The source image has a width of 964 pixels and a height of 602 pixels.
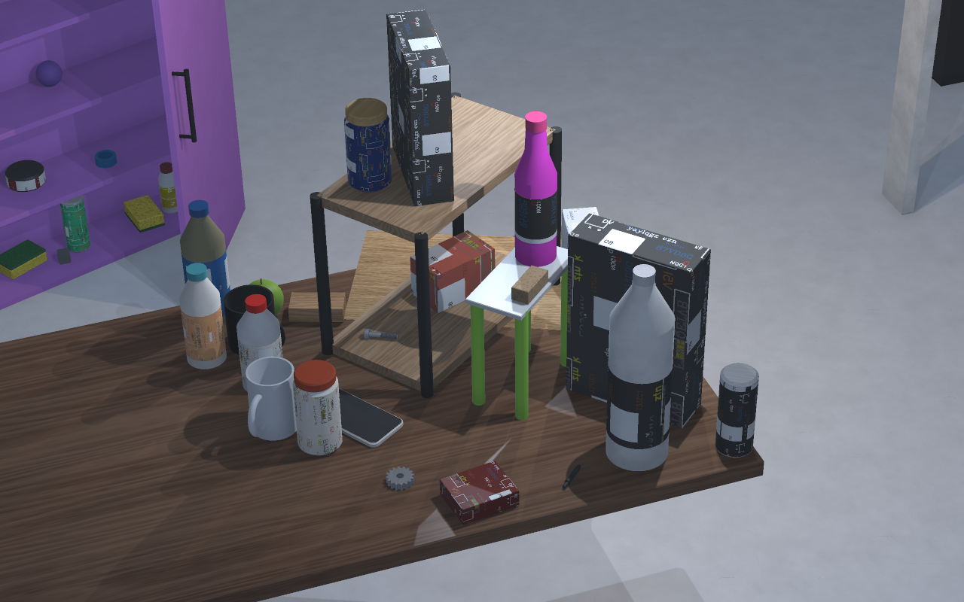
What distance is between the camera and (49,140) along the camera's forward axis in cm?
446.4

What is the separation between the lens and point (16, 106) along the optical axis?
14.027 ft

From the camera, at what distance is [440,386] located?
116.06 inches

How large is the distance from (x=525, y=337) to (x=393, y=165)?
13.20 inches

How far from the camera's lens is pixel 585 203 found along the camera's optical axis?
4705 mm

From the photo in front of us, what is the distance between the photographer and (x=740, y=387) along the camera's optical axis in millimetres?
2729

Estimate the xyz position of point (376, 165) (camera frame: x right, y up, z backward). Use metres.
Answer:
(-0.150, 0.191, -2.830)

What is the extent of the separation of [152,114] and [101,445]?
1893 millimetres

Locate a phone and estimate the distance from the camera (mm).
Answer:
(366,421), 2872 mm

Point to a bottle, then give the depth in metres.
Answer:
(257, 333), 2.875 metres

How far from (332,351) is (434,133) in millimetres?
425

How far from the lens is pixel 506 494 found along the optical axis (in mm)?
2709

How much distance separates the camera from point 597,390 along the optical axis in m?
2.907

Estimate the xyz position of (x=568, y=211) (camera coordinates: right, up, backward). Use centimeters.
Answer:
(13.8, 14.4, -319.4)

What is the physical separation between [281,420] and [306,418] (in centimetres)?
6.9

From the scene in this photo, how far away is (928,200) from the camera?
4.694 m

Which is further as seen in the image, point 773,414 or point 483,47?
point 483,47

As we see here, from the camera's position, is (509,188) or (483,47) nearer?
(509,188)

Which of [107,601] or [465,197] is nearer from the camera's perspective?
[107,601]
